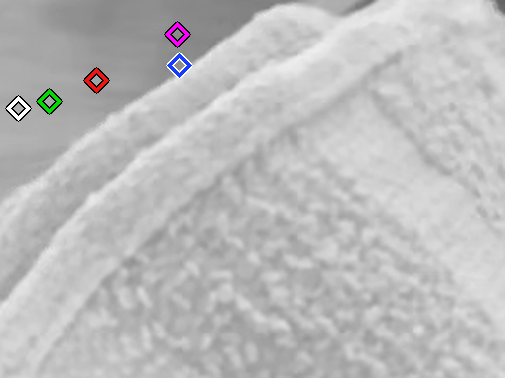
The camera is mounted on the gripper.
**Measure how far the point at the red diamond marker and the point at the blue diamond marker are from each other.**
29mm

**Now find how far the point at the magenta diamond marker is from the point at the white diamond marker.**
60mm

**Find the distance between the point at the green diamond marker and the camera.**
377mm

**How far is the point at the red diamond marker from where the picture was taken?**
377mm

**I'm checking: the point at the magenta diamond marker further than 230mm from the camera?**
yes

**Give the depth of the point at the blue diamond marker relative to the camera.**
375mm

